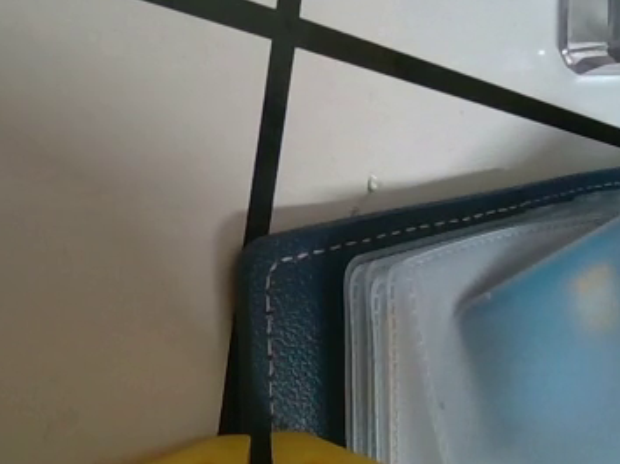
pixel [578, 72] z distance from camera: 5.3 inches
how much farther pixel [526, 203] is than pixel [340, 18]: 1.0 inches
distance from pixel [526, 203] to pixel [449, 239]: 1.0 inches
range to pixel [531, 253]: 4.3 inches
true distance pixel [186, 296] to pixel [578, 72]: 3.6 inches
